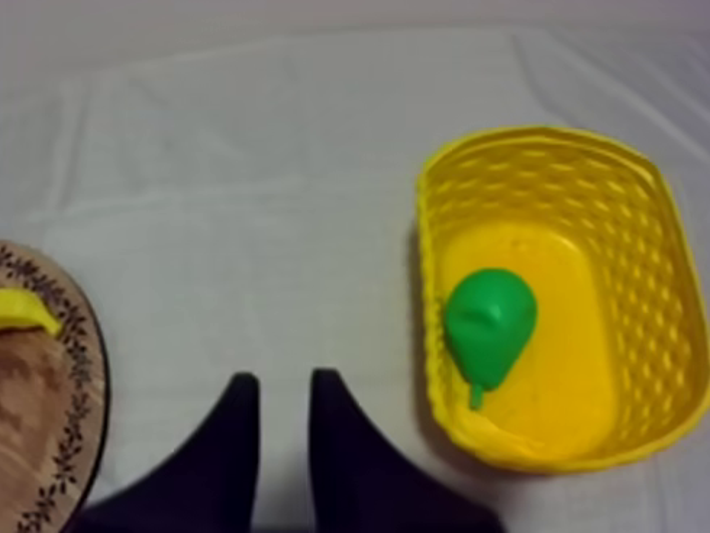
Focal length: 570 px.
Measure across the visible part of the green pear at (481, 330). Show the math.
Actual size ~ 6.9 cm
Opposite edges: (458, 368), (517, 274)
Size in the image = sqrt((517 - 458)**2 + (368 - 274)**2) = 111 px
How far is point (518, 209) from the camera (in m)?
0.41
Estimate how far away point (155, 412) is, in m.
0.38
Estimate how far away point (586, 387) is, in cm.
35.9
